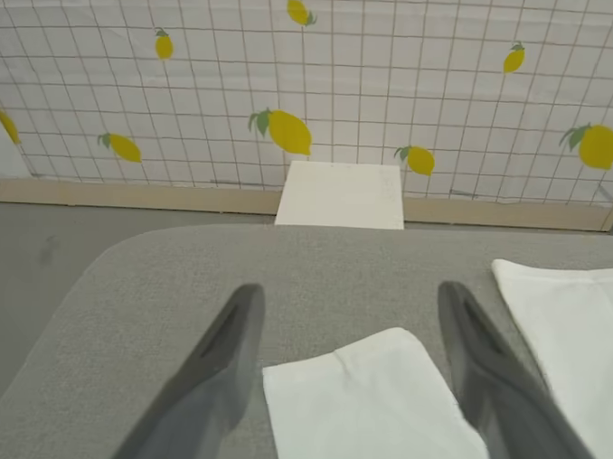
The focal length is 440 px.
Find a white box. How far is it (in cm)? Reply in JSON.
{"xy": [340, 196], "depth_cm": 81.6}
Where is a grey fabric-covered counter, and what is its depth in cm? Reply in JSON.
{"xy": [118, 334], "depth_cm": 32.9}
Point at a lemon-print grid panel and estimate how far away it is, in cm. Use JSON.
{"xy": [345, 64], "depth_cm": 76.1}
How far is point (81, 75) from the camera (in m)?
0.793
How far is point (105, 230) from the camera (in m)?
0.963
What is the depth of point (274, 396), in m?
0.281
